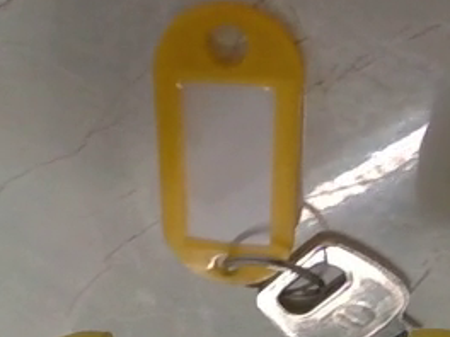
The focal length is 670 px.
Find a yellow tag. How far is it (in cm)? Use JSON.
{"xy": [229, 138], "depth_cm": 10.5}
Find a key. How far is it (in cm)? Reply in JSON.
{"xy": [333, 303], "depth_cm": 11.7}
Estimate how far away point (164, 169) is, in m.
0.110
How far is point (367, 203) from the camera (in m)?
0.106
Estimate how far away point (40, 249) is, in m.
0.130
